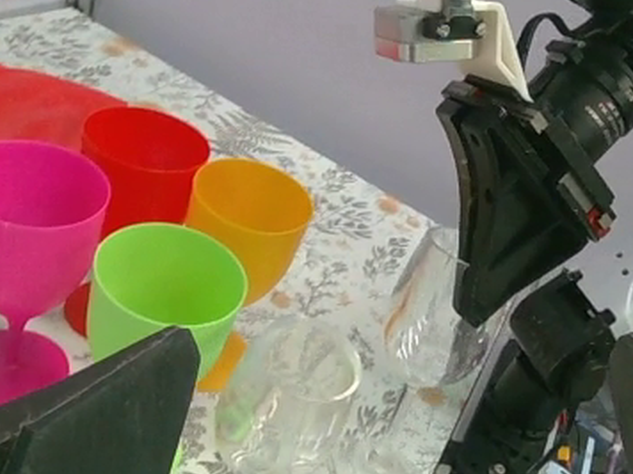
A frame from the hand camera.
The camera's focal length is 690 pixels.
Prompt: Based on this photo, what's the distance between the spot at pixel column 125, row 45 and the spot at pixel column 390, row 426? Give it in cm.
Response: 64.1 centimetres

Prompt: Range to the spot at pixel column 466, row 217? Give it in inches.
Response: 14.7 inches

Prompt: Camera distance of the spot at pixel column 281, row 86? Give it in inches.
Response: 37.7 inches

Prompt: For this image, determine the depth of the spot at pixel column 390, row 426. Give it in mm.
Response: 577 millimetres

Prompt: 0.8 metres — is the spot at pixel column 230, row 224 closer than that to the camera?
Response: Yes

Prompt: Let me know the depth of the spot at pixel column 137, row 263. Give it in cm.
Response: 43.0 centimetres

